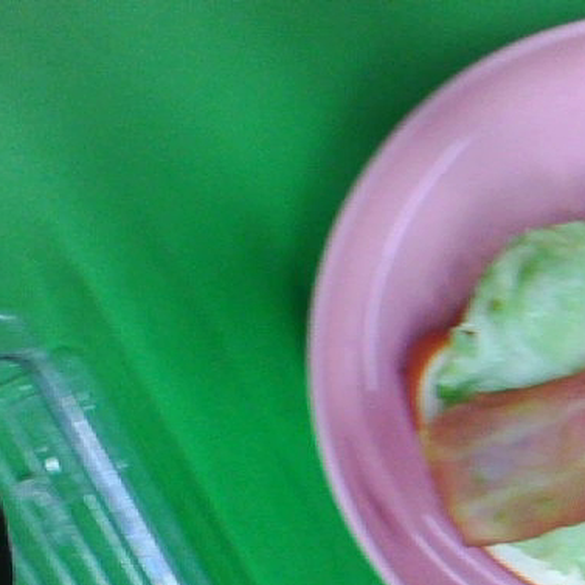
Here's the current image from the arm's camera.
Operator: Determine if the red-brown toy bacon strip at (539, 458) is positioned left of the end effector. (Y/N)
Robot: N
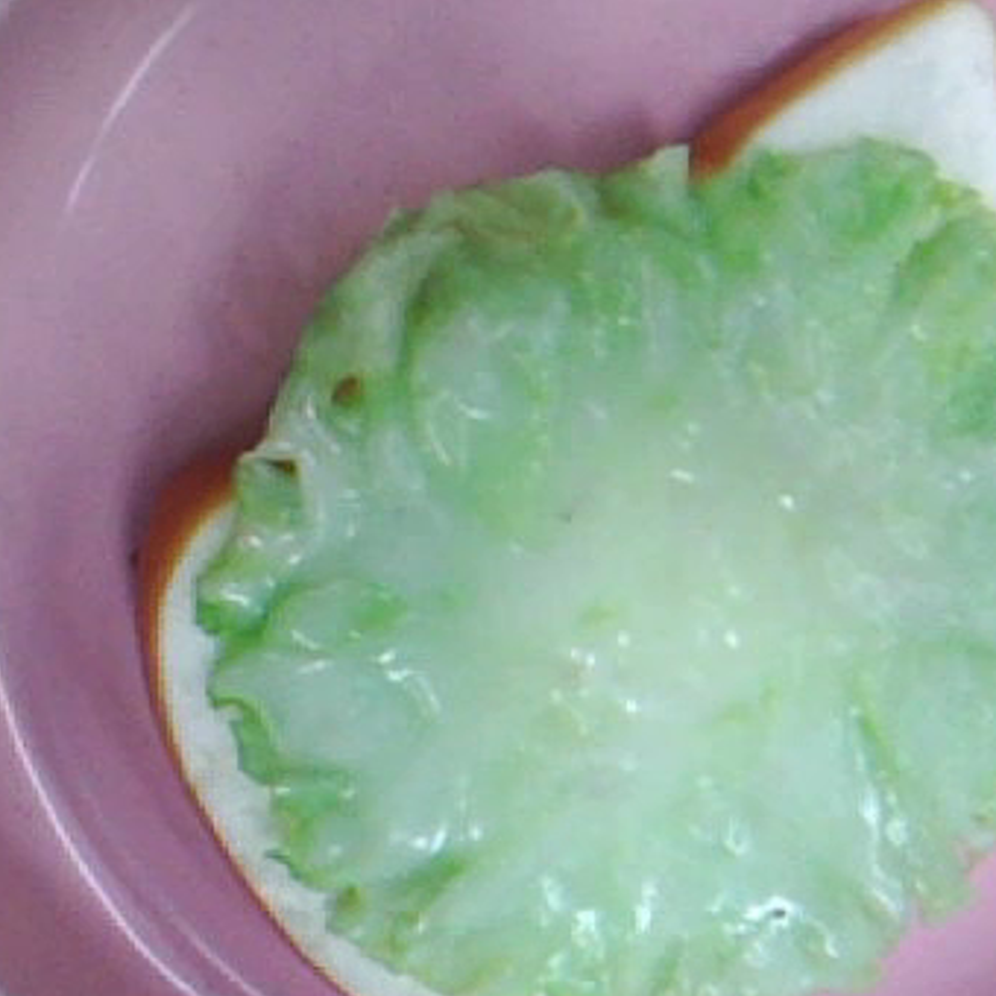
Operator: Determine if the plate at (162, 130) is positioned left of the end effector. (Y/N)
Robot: Y
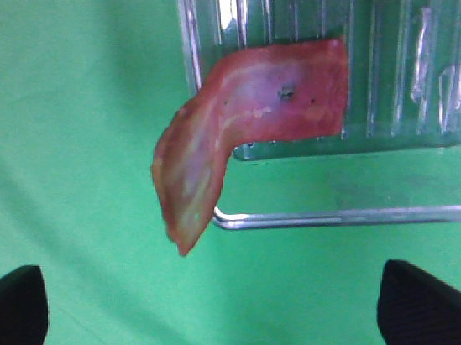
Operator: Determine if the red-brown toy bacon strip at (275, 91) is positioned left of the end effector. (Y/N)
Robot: N
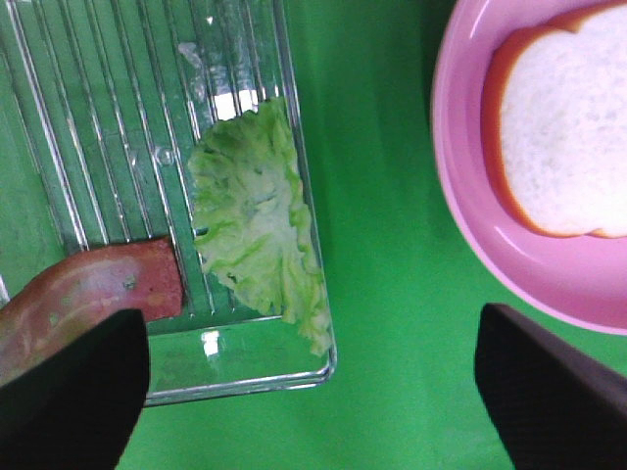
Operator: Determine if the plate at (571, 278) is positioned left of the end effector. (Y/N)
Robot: N
